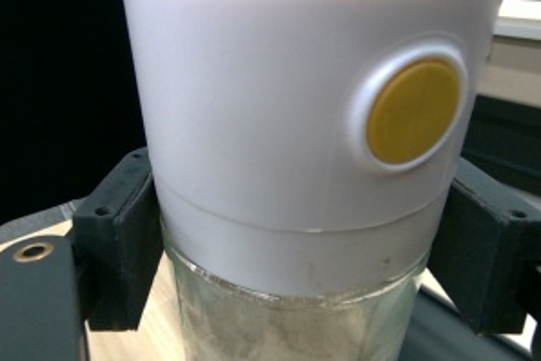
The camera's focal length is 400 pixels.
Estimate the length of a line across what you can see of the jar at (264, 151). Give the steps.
Physical size ≈ 5.4 cm
Endpoints: (149, 151), (460, 151)
Size in pixels = 460 - 149 = 311 px
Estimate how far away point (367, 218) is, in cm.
6.3
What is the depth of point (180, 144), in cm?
6.3
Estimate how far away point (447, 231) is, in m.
0.09
